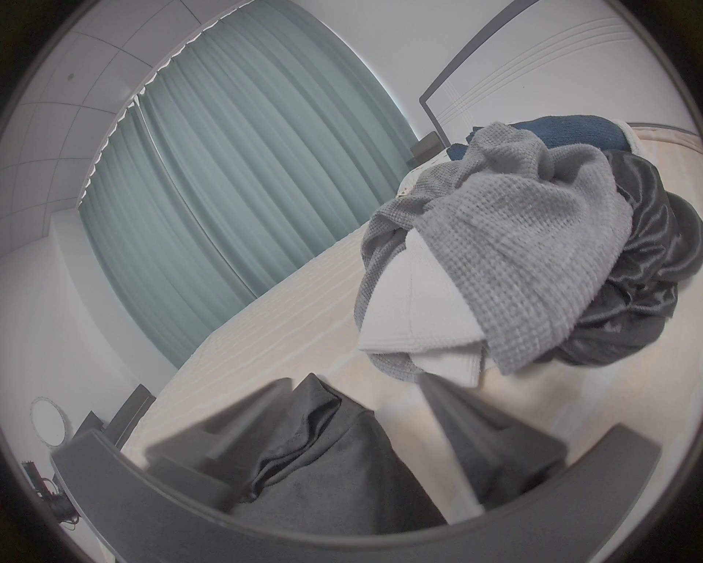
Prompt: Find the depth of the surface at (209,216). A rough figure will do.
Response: about 118 cm

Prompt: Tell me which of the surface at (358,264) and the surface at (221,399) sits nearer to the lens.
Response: the surface at (221,399)

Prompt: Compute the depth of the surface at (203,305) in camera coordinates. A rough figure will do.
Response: about 142 cm

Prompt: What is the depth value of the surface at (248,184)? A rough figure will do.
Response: about 114 cm

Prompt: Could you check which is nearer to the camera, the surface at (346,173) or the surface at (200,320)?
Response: the surface at (346,173)

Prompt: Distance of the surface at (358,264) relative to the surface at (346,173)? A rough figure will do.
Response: about 103 cm

